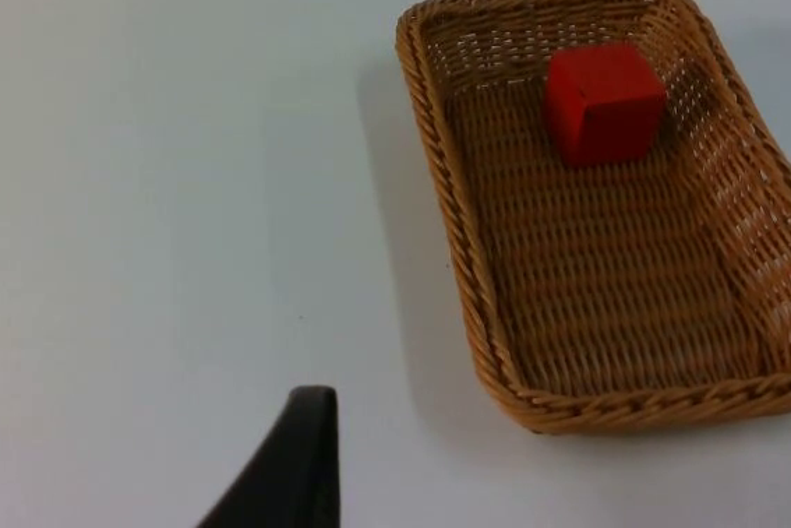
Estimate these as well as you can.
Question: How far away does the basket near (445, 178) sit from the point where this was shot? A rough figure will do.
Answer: 45 cm or so.

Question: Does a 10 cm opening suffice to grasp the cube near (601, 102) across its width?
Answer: yes

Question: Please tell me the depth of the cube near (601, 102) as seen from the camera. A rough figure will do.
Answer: Close to 47 cm.

